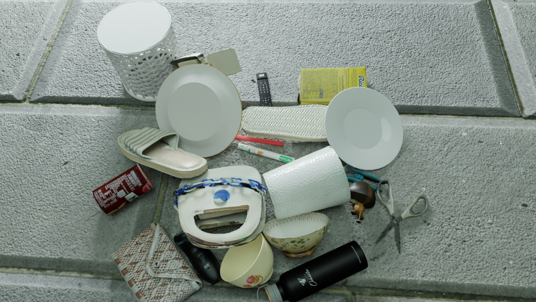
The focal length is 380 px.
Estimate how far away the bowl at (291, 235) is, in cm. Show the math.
Endpoints: (263, 235), (328, 223)
Actual size ≈ 13.9 cm
Apparent size = √((328 − 263)² + (235 − 223)²) = 66 px
Depth = focal length × actual size ÷ apparent size = 380 × 13.9 ÷ 66 = 80.0 cm
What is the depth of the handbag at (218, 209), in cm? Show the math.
Endpoints: (173, 207), (266, 207)
Actual size ≈ 19.5 cm
Apparent size = 266 − 173 = 93 px
Depth = focal length × actual size ÷ apparent size = 380 × 19.5 ÷ 93 = 79.7 cm
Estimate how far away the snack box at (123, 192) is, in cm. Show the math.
Endpoints: (98, 205), (146, 175)
Actual size ≈ 13.3 cm
Apparent size = √((146 − 98)² + (205 − 175)²) = 57 px
Depth = focal length × actual size ÷ apparent size = 380 × 13.3 ÷ 57 = 88.7 cm
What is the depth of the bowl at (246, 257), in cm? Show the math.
Endpoints: (260, 233), (260, 284)
Actual size ≈ 10.6 cm
Apparent size = 284 − 233 = 51 px
Depth = focal length × actual size ÷ apparent size = 380 × 10.6 ÷ 51 = 79.0 cm
